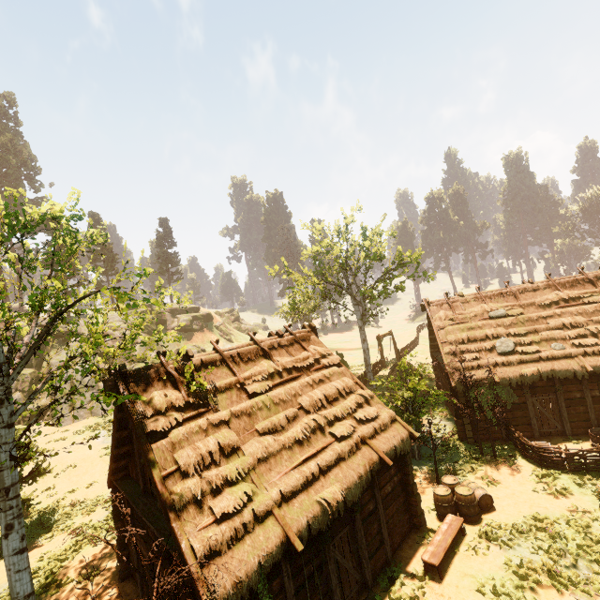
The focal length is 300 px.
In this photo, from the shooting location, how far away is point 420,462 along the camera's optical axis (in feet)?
51.8

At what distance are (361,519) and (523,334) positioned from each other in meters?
13.9

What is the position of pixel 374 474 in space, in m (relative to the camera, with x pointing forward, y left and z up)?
(9.69, -2.41, -5.65)

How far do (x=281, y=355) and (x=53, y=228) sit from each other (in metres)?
8.74

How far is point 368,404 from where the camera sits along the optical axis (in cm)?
1189

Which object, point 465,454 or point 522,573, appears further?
point 465,454

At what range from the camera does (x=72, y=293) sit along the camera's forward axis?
10.6 metres

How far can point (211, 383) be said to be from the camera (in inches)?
394

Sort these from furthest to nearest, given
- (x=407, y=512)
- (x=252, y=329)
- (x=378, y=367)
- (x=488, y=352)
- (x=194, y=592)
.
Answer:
(x=252, y=329)
(x=378, y=367)
(x=488, y=352)
(x=407, y=512)
(x=194, y=592)

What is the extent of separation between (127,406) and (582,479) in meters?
16.9

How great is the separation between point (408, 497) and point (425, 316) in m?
74.4

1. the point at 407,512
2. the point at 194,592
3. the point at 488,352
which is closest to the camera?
the point at 194,592

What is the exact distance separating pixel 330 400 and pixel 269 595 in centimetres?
565

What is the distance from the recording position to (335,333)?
79.6m

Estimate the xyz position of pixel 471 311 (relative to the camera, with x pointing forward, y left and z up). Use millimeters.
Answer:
(19000, -10836, -742)

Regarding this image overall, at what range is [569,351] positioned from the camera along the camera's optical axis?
1539 centimetres

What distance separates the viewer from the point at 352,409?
1129 cm

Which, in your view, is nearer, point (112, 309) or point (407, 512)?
point (112, 309)

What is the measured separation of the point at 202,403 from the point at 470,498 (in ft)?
33.4

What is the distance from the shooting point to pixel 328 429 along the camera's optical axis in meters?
10.2

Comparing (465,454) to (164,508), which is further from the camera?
(465,454)

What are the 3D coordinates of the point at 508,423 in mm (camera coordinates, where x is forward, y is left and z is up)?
(15469, -10756, -6357)

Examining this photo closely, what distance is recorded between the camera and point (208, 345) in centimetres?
4834
